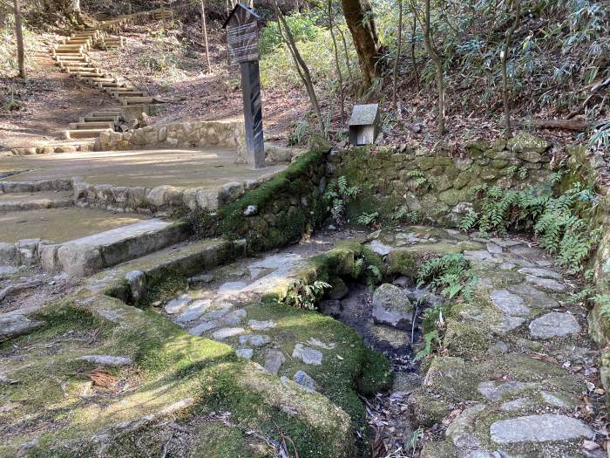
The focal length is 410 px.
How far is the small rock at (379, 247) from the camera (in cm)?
441.6
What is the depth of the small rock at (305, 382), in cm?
244.9
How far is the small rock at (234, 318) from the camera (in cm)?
308.0
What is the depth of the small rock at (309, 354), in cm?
266.8
